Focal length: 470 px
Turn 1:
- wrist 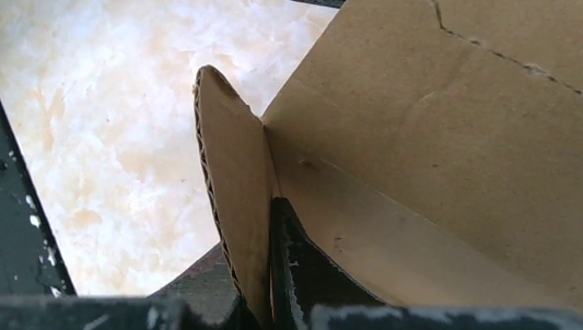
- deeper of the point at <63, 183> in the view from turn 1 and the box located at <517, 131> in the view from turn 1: the point at <63, 183> in the view from turn 1
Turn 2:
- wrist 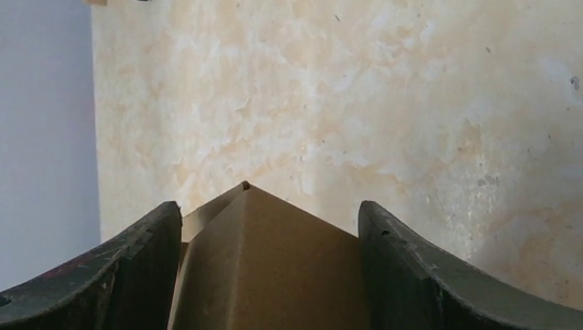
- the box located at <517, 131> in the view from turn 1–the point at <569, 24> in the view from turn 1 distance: 1 inch
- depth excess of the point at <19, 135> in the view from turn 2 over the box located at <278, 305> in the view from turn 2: 25 inches
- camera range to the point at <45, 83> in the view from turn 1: 15 inches
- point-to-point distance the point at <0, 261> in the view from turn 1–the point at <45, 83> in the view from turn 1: 6 inches
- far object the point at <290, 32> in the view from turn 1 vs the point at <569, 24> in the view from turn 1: the point at <290, 32> in the view from turn 1
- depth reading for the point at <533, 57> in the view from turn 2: 9 inches
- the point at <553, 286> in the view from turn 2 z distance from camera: 9 inches
